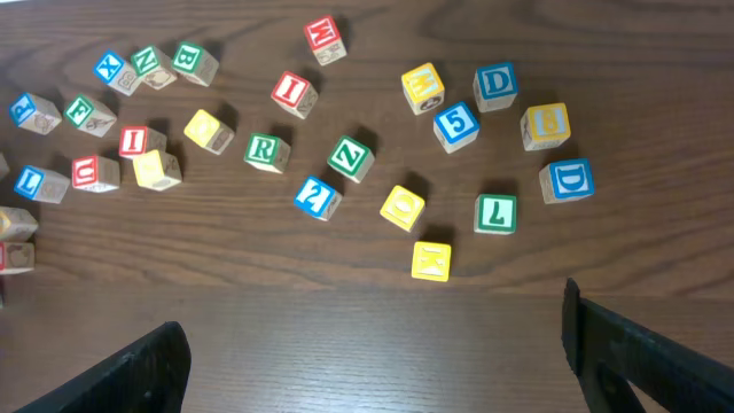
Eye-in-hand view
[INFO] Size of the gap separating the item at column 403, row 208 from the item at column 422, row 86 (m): 0.075
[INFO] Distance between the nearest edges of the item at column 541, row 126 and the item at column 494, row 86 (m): 0.016
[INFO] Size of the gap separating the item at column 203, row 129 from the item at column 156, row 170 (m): 0.030
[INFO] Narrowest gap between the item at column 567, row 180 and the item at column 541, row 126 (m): 0.016
